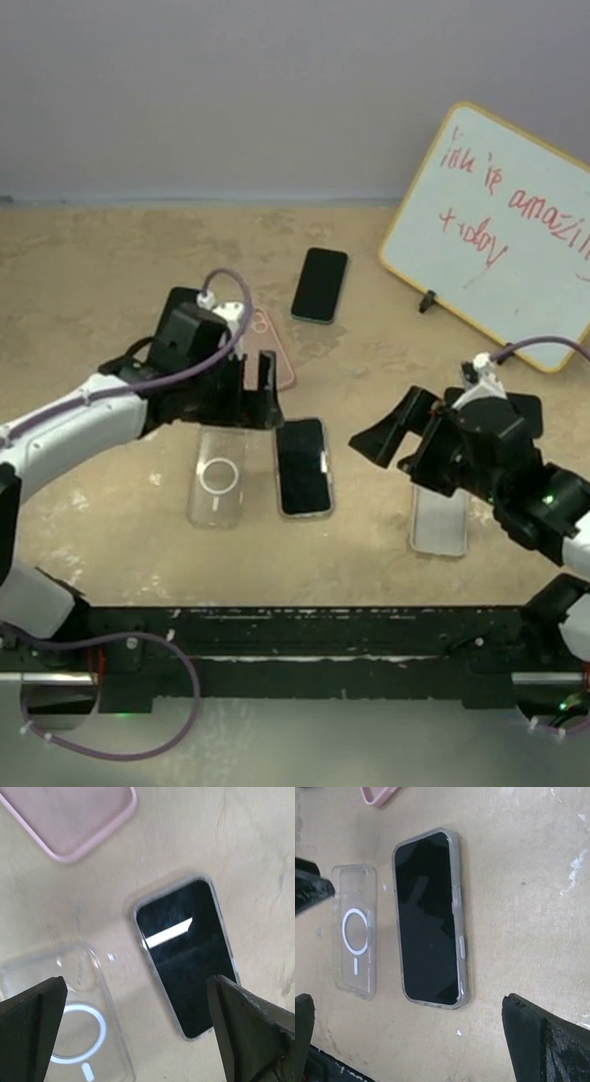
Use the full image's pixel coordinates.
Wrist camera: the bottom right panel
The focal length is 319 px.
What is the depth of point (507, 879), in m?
0.235
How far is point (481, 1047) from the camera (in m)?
0.273
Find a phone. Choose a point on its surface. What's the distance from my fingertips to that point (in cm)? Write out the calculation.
Where the fingertips would meet: pixel (408, 1000), depth ~ 15.0 cm
Phone: pixel (430, 919), depth ~ 28.0 cm
Forward = object depth - fingertip depth = 28.0 - 15.0 = 13.0 cm
Right of the fingertips ~ 1.8 cm
Down from the fingertips ~ -5.8 cm
Total distance = sqrt(forward**2 + right**2 + down**2) = sqrt(13.0**2 + 1.8**2 + (-5.8)**2) = 14.3 cm
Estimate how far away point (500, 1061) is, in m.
0.262
